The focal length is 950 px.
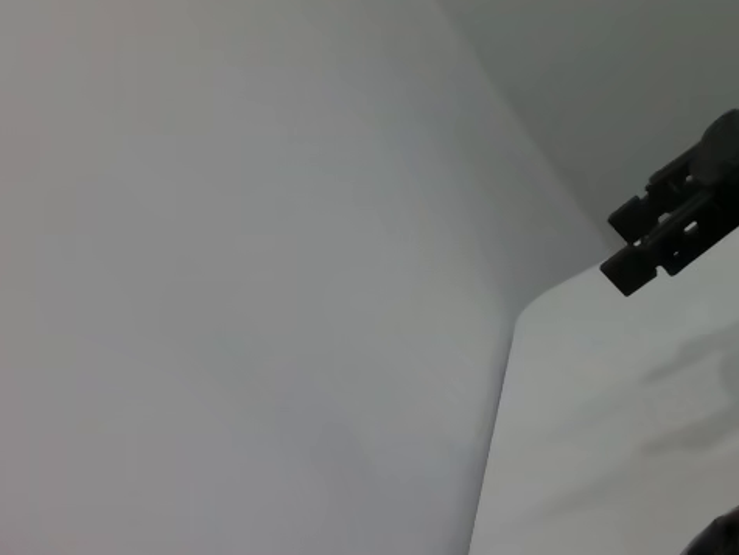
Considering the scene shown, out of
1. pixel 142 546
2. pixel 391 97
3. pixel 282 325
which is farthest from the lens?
pixel 391 97

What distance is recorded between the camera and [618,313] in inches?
30.48

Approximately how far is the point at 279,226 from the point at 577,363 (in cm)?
27.0

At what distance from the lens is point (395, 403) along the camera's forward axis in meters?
0.692

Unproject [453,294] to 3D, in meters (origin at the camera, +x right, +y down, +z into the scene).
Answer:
(0.074, 0.015, 0.834)

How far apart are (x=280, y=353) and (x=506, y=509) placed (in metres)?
0.202

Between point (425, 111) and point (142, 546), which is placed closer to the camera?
point (142, 546)

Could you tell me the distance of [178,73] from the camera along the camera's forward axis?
0.626 m

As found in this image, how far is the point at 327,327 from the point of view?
0.658 m

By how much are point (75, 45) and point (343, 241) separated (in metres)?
0.246

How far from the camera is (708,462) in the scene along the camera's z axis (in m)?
0.562

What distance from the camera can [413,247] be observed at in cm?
80.6

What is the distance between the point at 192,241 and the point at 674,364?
0.343 meters

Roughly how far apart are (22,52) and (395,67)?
0.450 meters

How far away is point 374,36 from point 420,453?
0.406 meters

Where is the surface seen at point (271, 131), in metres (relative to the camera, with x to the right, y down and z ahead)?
(-0.071, -0.107, 0.696)

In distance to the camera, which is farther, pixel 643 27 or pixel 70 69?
pixel 643 27

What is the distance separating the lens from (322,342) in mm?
645

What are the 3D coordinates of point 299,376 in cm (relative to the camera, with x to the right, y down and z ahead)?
(-4.5, 6.4, 60.8)

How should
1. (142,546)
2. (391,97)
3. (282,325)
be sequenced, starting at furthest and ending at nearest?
(391,97) → (282,325) → (142,546)

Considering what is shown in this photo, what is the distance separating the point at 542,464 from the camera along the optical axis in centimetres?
67.9

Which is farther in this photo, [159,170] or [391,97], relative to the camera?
[391,97]

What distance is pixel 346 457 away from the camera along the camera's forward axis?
0.616 metres
